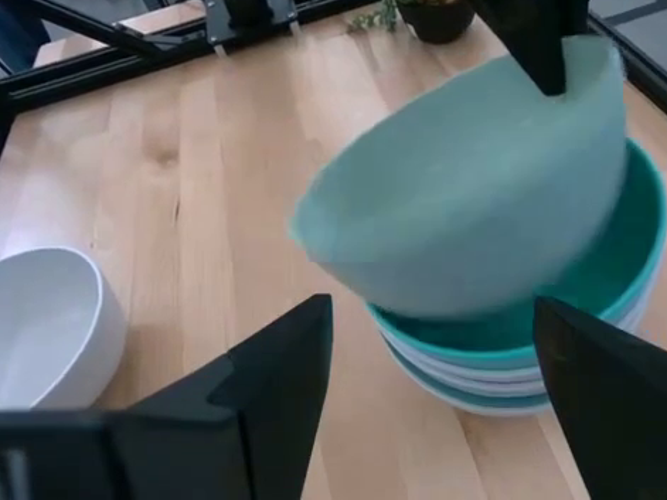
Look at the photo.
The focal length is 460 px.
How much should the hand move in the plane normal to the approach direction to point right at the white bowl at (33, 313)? Move 30.2 cm left and 12.5 cm down.
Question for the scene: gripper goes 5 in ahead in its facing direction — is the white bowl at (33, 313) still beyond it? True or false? True.
